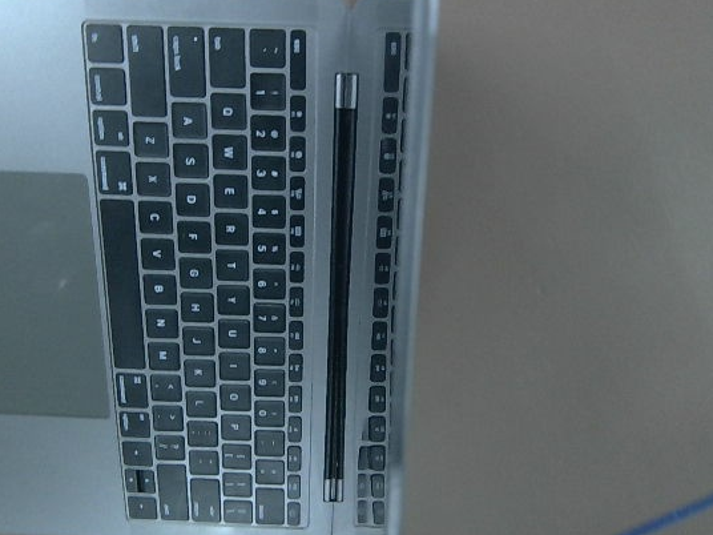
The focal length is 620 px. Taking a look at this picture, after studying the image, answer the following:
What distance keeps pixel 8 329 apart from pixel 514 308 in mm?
277

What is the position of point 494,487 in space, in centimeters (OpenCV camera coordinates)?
(9.4, 15.0, 42.5)

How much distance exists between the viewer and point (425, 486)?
1.372ft

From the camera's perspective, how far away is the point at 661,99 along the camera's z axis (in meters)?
0.335

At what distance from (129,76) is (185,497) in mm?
221

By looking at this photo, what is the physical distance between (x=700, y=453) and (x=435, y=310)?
220 millimetres

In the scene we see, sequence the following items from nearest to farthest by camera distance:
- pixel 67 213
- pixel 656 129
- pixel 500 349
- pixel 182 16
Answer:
pixel 182 16, pixel 67 213, pixel 656 129, pixel 500 349

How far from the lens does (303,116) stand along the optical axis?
26.0 centimetres

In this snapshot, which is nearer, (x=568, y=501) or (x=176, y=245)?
(x=176, y=245)

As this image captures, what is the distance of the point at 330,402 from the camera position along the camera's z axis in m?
0.308

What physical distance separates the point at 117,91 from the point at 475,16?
177 millimetres

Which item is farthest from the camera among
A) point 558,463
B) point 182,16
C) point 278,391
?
point 558,463

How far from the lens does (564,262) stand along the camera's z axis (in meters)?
0.366

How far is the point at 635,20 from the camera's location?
1.047 ft

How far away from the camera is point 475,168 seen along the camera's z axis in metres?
0.340

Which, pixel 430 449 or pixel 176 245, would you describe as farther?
pixel 430 449

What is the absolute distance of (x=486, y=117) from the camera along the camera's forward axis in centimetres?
33.1

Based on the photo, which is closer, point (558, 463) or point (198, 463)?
point (198, 463)

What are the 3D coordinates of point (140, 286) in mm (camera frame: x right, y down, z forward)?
(-103, 9, 291)

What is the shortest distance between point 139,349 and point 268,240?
0.089m

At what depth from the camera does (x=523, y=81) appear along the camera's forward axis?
325 mm

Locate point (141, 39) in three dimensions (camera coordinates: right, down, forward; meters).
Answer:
(-0.089, -0.094, 0.251)

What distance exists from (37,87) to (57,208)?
0.053 metres
